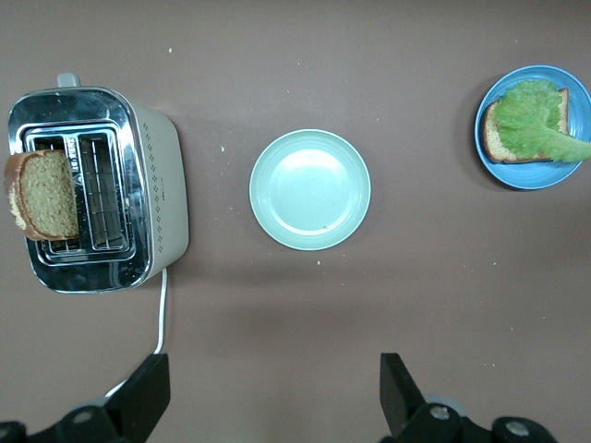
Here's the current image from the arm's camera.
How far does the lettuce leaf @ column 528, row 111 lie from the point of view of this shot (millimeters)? 556 mm
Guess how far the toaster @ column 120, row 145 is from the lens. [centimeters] 41.8 cm
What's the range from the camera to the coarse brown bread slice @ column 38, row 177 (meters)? 0.397 m
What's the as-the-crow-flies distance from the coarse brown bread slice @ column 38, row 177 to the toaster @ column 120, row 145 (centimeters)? 9.4 cm
